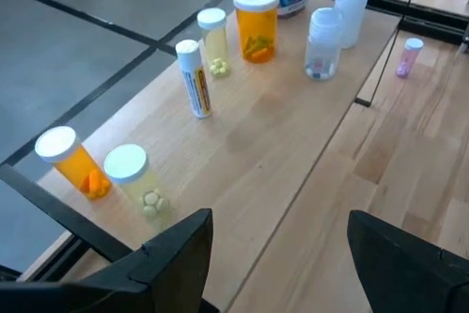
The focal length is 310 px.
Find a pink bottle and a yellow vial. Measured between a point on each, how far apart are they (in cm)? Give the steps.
Pink bottle: at (414, 43), depth ≈ 49.1 cm
Yellow vial: at (61, 150), depth ≈ 19.9 cm
Offset in the image plane ≈ 43.0 cm
Depth offset = 49.1 - 19.9 = 29.2 cm
Distance = sqrt(offset in the image plane^2 + depth offset^2) = sqrt(43.0^2 + 29.2^2) = 52.0 cm
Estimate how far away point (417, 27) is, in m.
0.599
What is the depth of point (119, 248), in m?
0.191
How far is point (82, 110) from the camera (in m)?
1.701
